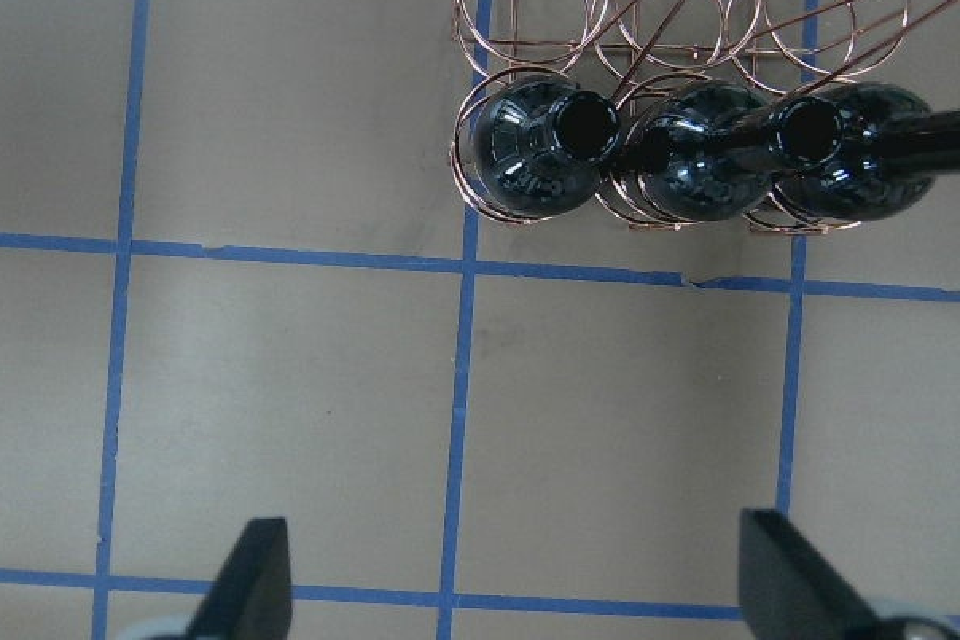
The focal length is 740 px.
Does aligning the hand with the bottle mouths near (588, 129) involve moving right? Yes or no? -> yes
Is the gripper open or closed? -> The gripper is open.
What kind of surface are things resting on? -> A grey surface with blue tape gridlines
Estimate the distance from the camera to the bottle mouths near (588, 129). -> 10.6in
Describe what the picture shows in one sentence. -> Seen from above, three dark glass bottles sit in a copper-coloured wire rack on a grey surface marked with a grid of blue tape, with two dark gripper fingers at the bottom edge.
